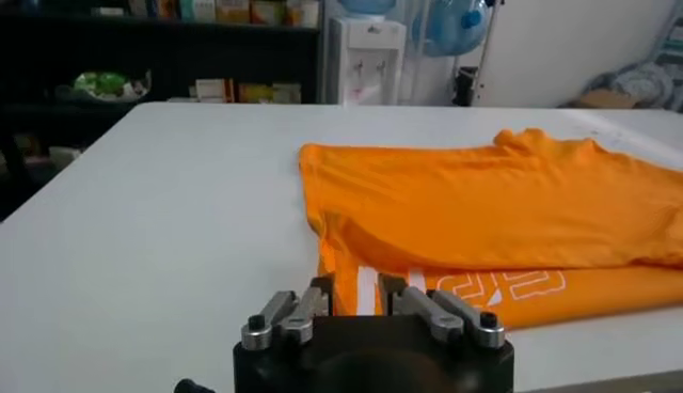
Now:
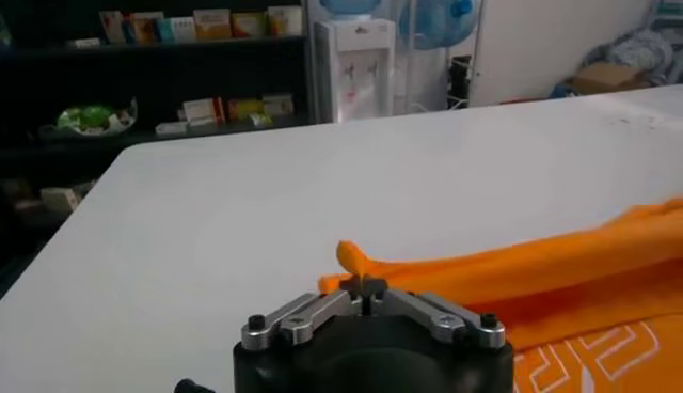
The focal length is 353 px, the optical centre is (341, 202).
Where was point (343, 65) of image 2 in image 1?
[352, 61]
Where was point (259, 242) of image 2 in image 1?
[247, 187]
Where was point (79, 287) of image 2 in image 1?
[90, 201]
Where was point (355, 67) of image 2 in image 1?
[364, 65]
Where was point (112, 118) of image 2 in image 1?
[127, 86]
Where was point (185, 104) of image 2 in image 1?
[197, 81]
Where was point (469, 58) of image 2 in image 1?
[475, 69]
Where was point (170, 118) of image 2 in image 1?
[181, 93]
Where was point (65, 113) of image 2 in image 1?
[82, 76]
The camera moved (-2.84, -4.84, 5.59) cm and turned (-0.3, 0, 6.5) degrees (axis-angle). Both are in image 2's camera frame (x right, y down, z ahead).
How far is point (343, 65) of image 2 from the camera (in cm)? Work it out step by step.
In image 1: (352, 61)
Lens distortion: small
Corrected for the turn = (352, 61) rotated by (0.3, 0, -6.5) degrees = (336, 59)
Disparity in x = 336 - 343 = -7 px, too small to triangulate
Depth ≈ 147.4 cm
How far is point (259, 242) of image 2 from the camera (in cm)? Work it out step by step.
In image 1: (247, 187)
Lens distortion: small
Corrected for the turn = (247, 187) rotated by (0.3, 0, -6.5) degrees = (246, 196)
Disparity in y = 196 - 242 = -46 px
Pixels from centre = 196 - 202 = -6 px
Depth = (focal length · move down - pixels from centre · move ahead) / disparity = (353 · (-4.84) - (-6) · 5.59) / (-46) = (-1708.52 - (-33.54)) / (-46) = -1674.98 / (-46) = 36.4 cm
